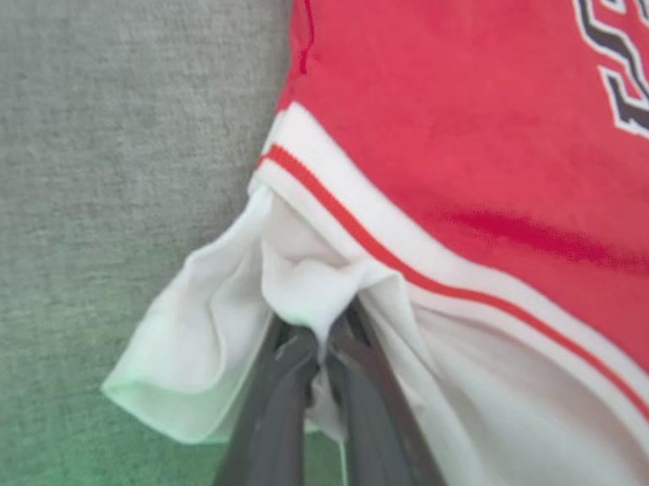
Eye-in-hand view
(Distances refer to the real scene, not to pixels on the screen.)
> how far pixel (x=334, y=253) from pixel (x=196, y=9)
6.4 centimetres.
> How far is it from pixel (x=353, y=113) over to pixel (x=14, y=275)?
8.0 centimetres.
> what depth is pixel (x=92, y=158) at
8.4 centimetres.
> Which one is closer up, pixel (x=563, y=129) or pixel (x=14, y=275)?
Pixel (x=14, y=275).
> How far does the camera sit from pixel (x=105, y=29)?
8.6 centimetres.
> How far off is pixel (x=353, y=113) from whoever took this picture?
10.1 centimetres.
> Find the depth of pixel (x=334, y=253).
9.7 centimetres.
